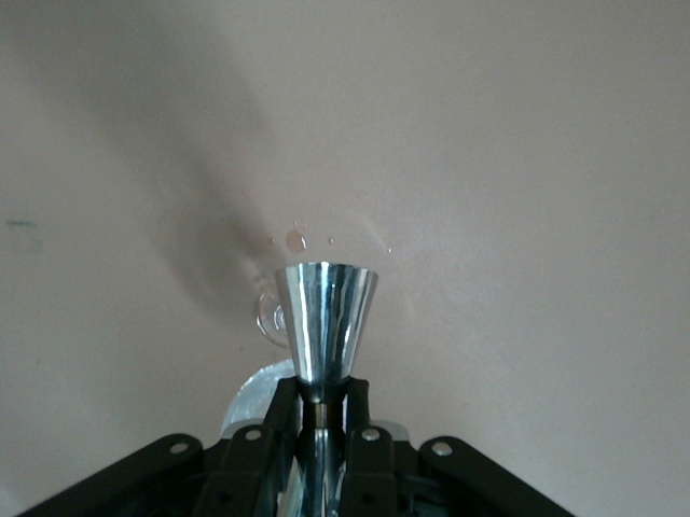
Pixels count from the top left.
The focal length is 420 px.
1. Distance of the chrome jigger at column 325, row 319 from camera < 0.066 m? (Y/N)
N
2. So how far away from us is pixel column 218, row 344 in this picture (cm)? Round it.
35
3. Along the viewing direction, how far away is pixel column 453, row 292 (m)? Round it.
0.36
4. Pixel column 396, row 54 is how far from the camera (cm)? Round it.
29
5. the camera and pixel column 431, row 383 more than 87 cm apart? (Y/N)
N
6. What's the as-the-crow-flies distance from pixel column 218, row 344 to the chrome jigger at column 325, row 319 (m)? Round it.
0.24
